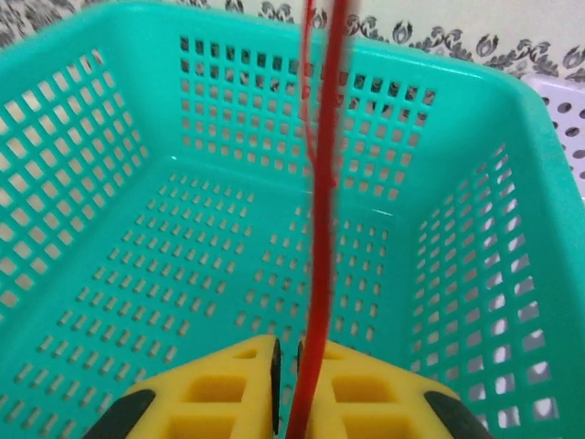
The teal basket at (x=155, y=187), left or right of the fingertips, and how much in cm? No need to be exact. Number only. Use signs: + is left. 10
How far does the teal basket at (x=155, y=187) lie from the point of view of this shot in cm? No need to be exact. Number only. 26
